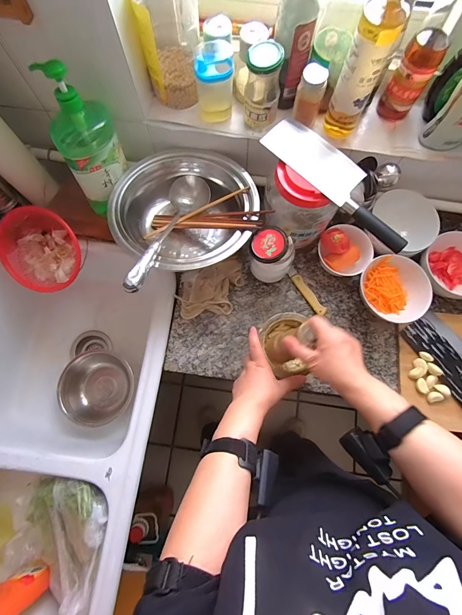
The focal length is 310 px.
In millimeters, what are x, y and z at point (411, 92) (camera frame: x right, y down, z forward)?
(305, -362, 526)

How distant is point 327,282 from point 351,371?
0.29 metres

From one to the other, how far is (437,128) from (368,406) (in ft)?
1.61

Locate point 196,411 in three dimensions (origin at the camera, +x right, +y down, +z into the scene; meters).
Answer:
(-0.148, 0.450, 1.342)

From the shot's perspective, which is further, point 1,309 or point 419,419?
point 1,309

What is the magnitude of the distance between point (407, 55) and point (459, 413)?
624 millimetres

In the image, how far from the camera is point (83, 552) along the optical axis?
0.55 meters

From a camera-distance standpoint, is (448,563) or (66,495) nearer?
(448,563)

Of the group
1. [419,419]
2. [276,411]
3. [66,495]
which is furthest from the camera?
[276,411]

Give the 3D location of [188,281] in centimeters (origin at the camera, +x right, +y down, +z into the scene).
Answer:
(-8.9, -5.4, 65.1)

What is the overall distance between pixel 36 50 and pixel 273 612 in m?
0.80

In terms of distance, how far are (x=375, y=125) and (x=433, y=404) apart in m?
0.54

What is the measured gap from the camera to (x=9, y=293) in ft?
2.44

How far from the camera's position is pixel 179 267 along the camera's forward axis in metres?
0.54

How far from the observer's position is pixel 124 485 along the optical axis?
56.6 cm

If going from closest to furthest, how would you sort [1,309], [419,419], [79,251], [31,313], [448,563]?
[448,563] < [419,419] < [79,251] < [1,309] < [31,313]

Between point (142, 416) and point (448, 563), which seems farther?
point (142, 416)

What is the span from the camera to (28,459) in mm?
575

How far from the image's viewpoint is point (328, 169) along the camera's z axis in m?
0.52

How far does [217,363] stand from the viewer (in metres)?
0.63

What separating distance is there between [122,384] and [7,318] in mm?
317

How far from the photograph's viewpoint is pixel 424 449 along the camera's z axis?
1.188 ft

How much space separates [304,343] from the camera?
0.46m
